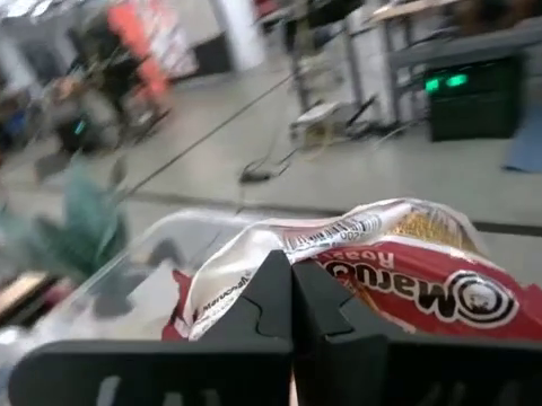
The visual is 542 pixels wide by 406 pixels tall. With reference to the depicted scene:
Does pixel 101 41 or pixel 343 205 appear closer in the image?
pixel 343 205

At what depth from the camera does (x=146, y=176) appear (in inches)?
133.78

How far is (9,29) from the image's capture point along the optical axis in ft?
14.929

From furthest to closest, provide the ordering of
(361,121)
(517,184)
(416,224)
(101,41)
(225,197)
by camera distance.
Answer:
(101,41) > (361,121) > (225,197) > (517,184) > (416,224)

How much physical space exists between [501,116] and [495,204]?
0.808 metres

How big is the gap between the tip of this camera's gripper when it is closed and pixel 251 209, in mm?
2332

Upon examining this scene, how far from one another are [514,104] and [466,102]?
260 millimetres

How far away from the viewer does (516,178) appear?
2012mm

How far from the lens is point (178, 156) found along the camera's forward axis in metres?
3.597

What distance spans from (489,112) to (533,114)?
0.325 meters

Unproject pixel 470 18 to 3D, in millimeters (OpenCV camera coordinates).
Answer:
(1312, -1222, 2514)

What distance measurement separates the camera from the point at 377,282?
10.8 centimetres

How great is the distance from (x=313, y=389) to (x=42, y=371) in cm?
5.6

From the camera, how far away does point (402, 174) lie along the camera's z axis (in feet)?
7.658

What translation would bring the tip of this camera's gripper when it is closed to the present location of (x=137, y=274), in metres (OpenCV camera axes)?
(-0.149, 0.058, 0.278)

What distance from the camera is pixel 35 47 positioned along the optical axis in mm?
4788

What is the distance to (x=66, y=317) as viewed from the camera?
318 mm

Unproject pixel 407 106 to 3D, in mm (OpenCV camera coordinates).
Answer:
(1032, -738, 2874)

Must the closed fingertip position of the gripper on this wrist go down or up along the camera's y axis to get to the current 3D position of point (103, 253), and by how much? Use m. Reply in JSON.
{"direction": "down", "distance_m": 0.035}

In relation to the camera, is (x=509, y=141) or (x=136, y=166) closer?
(x=509, y=141)

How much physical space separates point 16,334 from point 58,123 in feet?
16.153

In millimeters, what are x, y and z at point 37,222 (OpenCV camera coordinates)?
(-260, 22, 386)

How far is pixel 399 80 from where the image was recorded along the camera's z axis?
279.2cm

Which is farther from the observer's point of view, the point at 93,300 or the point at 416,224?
the point at 93,300

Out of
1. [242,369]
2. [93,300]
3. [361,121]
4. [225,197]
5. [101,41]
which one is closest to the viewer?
[242,369]

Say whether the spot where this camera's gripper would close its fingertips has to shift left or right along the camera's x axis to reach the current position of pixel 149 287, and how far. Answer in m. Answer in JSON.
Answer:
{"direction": "left", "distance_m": 0.139}

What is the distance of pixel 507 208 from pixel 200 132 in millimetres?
3068
